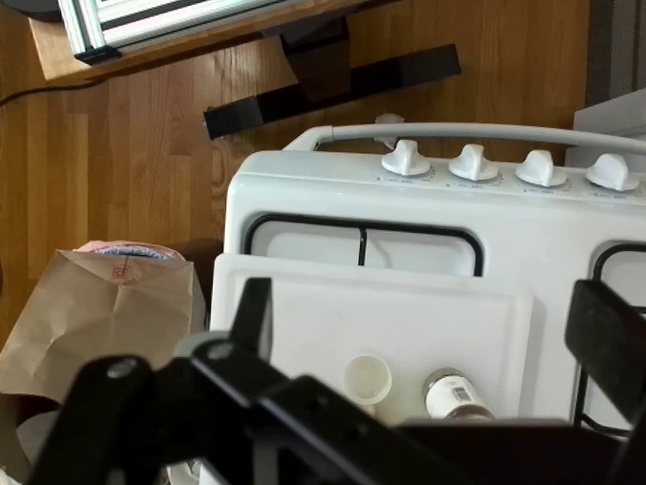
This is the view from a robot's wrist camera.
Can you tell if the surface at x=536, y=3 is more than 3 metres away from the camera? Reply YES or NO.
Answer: NO.
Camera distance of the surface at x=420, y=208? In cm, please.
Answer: Its depth is about 54 centimetres.
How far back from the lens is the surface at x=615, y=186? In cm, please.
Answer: 55 centimetres from the camera.
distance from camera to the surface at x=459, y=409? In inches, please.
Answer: It's 16 inches away.
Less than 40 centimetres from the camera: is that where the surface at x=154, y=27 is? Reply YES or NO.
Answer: NO.
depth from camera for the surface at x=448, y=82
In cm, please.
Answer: Its depth is about 141 centimetres.
